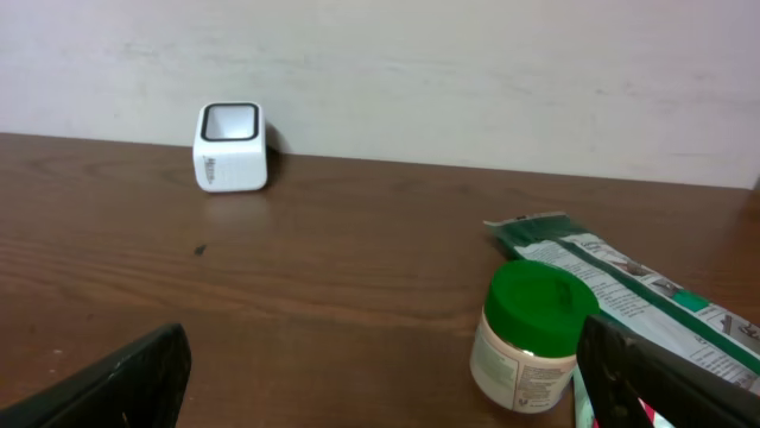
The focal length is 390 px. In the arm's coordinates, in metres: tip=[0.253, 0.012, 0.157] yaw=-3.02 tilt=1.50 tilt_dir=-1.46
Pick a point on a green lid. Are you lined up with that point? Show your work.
Green lid: pixel (542, 302)
Spot straight below the gripper: below the image
Error right in the image ≈ 0.104 m
Error up in the image ≈ 0.113 m
Image right, in the arm's axes = (cos(yaw), sin(yaw)) = (cos(-3.02), sin(-3.02)) = (-0.993, -0.121)
Image up, in the arm's axes = (-sin(yaw), cos(yaw)) = (0.121, -0.993)
Move = error right × image right + error up × image up = 0.104 × (-0.993, -0.121) + 0.113 × (0.121, -0.993) = (-0.090, -0.125) m
Target = tip + move = (0.253, 0.012) + (-0.090, -0.125) = (0.163, -0.113) m
Length of the move = √((-0.090)² + (-0.125)²) = 0.154 m
Lined up (within 0.02 m)? 0.154 ≥ 0.02, so no
